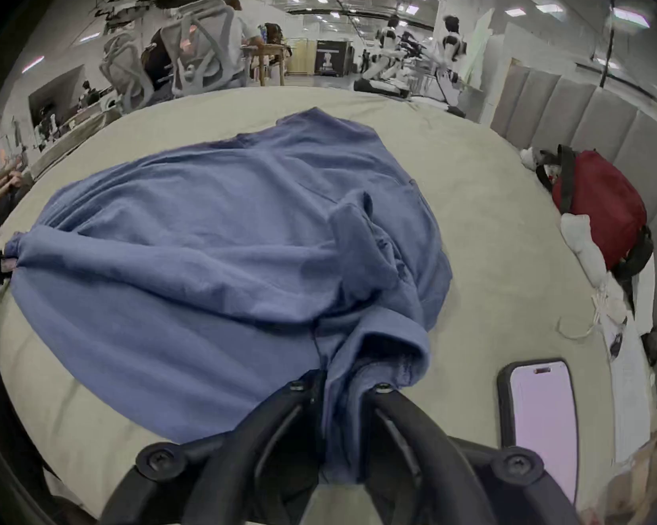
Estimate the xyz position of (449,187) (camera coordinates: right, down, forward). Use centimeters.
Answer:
(14.8, -9.6, 24.5)

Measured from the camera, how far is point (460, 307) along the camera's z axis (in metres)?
0.136

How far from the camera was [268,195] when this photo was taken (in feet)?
0.602

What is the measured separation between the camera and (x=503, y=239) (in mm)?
192

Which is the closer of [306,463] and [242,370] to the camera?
[306,463]

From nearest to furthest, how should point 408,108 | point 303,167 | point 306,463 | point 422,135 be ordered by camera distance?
1. point 306,463
2. point 303,167
3. point 422,135
4. point 408,108

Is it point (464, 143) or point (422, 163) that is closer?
point (422, 163)

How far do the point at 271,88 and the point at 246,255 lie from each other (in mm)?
895

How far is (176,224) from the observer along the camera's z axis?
0.159 m

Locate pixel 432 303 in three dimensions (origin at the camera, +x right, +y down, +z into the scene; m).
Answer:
(0.064, 0.025, 0.128)

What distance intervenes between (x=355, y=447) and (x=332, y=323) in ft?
0.205

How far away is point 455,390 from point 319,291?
0.098 metres

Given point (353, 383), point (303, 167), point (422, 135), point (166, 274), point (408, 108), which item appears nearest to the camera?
point (353, 383)

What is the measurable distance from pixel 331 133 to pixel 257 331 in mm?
254

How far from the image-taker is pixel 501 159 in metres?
0.389

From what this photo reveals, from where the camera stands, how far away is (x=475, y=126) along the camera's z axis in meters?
0.621

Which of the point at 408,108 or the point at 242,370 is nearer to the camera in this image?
the point at 242,370

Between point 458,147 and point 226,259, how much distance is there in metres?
0.467

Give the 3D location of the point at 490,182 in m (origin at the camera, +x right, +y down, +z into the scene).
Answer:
(0.252, -0.131, 0.283)

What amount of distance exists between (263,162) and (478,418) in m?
0.268

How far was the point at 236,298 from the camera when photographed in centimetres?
11.7

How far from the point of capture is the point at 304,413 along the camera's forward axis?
0.071 meters

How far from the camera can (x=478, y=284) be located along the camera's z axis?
150 mm
